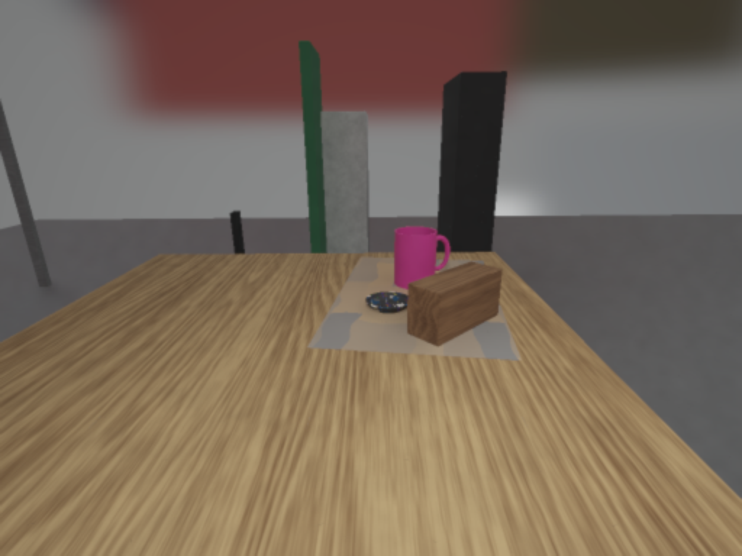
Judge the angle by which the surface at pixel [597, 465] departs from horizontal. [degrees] 0 degrees
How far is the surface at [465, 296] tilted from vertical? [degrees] 0 degrees
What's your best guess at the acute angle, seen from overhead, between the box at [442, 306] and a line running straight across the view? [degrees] 43 degrees
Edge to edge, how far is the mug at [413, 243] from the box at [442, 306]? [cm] 10.7 cm
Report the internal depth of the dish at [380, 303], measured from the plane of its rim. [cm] 1.2 cm
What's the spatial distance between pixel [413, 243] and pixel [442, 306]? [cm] 23.5 cm
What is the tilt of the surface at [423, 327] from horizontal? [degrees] 90 degrees
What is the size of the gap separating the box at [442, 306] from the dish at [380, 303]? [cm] 5.3 cm
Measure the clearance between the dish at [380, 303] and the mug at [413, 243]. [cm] 5.7 cm
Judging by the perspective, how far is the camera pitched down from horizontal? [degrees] 19 degrees
